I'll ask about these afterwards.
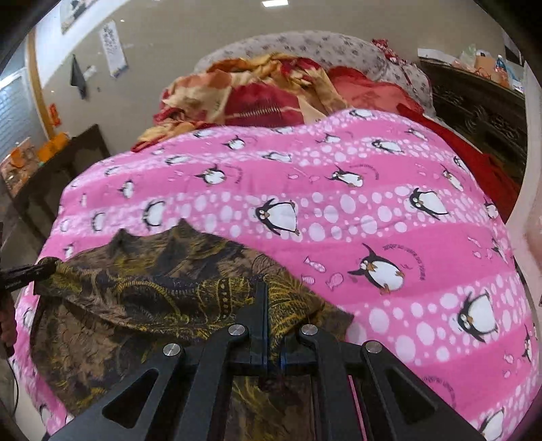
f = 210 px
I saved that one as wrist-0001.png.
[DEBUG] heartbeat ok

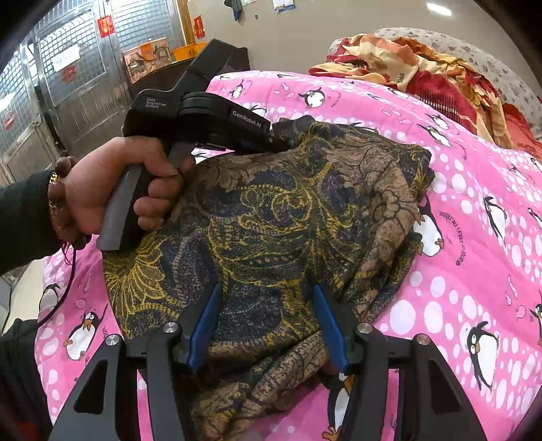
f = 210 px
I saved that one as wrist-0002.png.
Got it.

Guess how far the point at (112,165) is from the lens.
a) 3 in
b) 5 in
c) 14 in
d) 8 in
b
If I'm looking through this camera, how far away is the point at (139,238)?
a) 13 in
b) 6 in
b
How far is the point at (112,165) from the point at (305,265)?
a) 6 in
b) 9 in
a
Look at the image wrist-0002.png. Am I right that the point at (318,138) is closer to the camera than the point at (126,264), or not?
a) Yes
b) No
b
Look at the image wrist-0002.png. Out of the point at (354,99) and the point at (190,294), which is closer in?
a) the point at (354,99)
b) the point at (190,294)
b
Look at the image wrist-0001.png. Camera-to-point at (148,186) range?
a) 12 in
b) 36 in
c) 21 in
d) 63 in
a
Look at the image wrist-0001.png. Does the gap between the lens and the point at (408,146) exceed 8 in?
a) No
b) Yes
b
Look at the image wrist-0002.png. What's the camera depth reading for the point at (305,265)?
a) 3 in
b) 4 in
b
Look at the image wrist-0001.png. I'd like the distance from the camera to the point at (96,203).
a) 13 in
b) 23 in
a
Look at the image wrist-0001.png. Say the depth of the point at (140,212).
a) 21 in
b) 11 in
b
